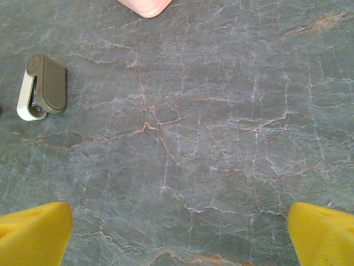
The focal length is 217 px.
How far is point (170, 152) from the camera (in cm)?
16.5
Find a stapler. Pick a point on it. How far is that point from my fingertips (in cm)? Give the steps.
Where the fingertips would meet: at (179, 212), depth ≈ 9.3 cm
Stapler: at (41, 87), depth ≈ 20.3 cm
Forward = object depth - fingertip depth = 20.3 - 9.3 = 11.0 cm
Right of the fingertips ≈ -13.1 cm
Down from the fingertips ≈ -7.6 cm
Total distance = sqrt(forward^2 + right^2 + down^2) = sqrt(11.0^2 + (-13.1)^2 + (-7.6)^2) = 18.7 cm
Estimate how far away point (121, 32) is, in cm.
22.6
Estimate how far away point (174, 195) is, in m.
0.154
